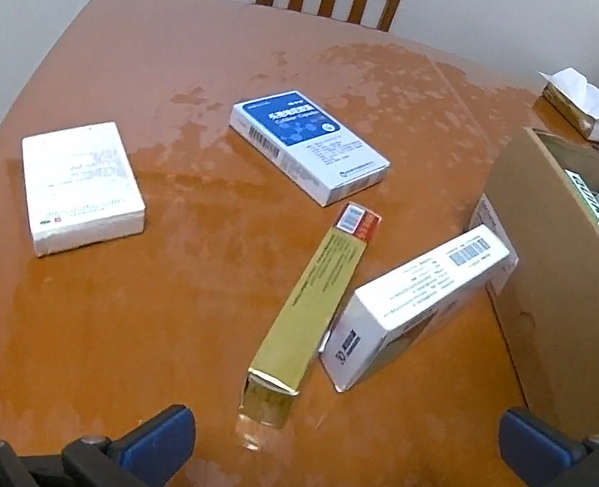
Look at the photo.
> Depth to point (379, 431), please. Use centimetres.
22.6 centimetres
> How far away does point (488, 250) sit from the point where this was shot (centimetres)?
25.6 centimetres
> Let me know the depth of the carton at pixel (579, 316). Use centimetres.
22.3 centimetres
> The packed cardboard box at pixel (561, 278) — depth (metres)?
0.241 metres
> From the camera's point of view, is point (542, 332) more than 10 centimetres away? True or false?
true
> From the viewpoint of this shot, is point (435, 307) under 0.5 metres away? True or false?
true
